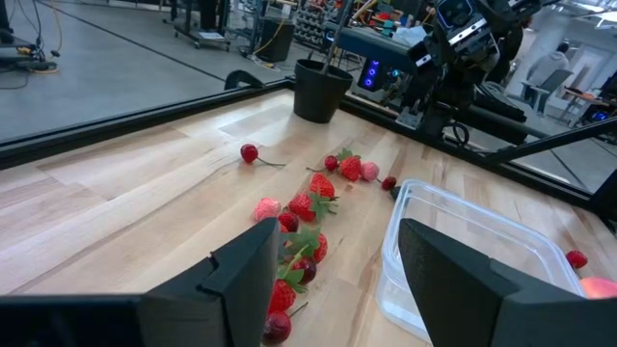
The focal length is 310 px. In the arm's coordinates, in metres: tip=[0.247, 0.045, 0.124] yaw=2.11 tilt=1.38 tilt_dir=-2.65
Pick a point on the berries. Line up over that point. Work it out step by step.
Berries: at (304, 208)
Going straight down, the gripper lands: below the image
Offset right in the image: about 0.014 m
Offset up in the image: about 0.177 m
Image right, in the arm's axes = (cos(yaw), sin(yaw)) = (cos(2.11), sin(2.11)) = (-0.513, 0.858)
Image up, in the arm's axes = (-sin(yaw), cos(yaw)) = (-0.858, -0.513)
Move = offset right * image right + offset up * image up = 0.014 * (-0.513, 0.858) + 0.177 * (-0.858, -0.513) = (-0.159, -0.079) m
Target = tip + move = (0.247, 0.045) + (-0.159, -0.079) = (0.088, -0.034) m
Length of the move = sqrt((-0.159)^2 + (-0.079)^2) = 0.178 m
Lined up to begin with (within 0.02 m)? 0.178 >= 0.02, so no
